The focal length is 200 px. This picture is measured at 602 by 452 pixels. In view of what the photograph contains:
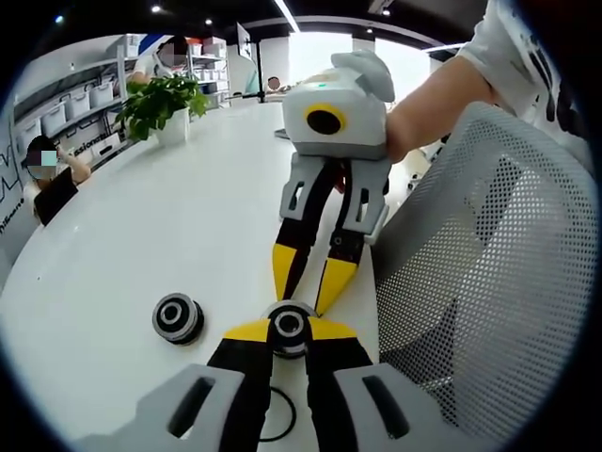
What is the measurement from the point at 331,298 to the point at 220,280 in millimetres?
102

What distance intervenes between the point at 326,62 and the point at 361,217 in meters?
5.398

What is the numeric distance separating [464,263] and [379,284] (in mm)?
97

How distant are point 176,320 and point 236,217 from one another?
0.151 m

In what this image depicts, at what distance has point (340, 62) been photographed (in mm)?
103

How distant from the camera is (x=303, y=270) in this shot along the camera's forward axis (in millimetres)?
167

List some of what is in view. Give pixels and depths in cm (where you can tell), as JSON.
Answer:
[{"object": "loose black ring", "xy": [275, 414]}, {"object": "mesh chair", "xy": [470, 273]}, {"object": "wheel", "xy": [287, 323], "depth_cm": 12.4}]

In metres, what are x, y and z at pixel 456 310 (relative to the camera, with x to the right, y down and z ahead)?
(0.117, 0.060, 0.104)

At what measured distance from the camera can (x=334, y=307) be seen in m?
0.151

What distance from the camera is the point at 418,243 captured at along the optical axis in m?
0.165

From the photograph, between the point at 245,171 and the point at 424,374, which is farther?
the point at 245,171

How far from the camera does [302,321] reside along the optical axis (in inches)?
4.86

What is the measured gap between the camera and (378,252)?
0.674 feet

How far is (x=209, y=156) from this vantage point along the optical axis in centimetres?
42.6

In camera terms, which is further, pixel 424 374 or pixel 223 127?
pixel 223 127

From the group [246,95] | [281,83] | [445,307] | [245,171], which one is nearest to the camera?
[445,307]

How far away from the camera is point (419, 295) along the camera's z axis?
14.5 cm

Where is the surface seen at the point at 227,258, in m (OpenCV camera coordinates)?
(-0.072, 0.029, 0.191)
